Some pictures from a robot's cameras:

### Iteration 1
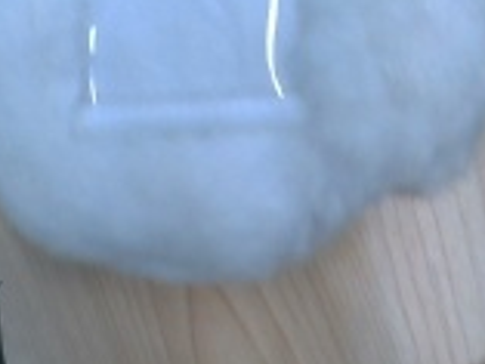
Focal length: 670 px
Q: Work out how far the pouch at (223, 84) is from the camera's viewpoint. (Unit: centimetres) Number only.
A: 14.6
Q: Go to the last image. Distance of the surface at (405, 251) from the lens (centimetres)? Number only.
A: 16.5

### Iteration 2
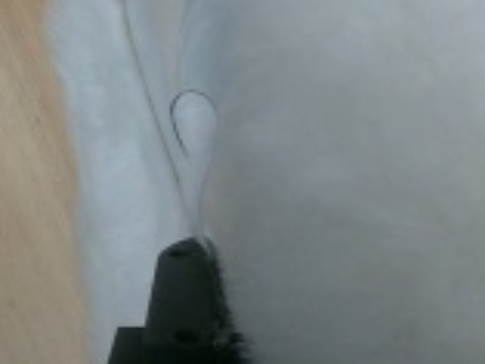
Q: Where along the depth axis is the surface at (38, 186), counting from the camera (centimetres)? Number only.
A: 16.7
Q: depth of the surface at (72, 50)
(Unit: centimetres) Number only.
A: 15.9
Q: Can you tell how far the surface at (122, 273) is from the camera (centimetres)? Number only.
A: 16.1
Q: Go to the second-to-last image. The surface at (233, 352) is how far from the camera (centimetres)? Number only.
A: 16.6
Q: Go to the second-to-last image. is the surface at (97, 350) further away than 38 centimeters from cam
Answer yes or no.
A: no
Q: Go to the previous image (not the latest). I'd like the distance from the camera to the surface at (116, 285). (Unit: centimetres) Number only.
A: 16.4
